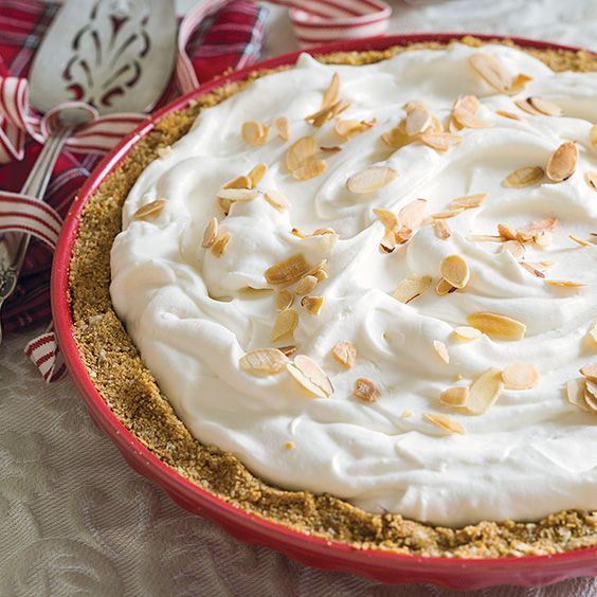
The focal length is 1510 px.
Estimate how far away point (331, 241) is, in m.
0.586
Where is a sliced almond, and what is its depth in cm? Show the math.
Pixel: (498, 325)
Endpoints: (467, 318), (524, 332)
Apparent span = sqrt((524 - 467)**2 + (332 - 318)**2) = 59 px
Real span ~ 2.2 cm
Depth = focal length * real span / apparent span = 1510 * 2.2 / 59 = 56.3 cm
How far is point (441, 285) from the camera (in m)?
0.576
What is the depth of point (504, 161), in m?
0.632
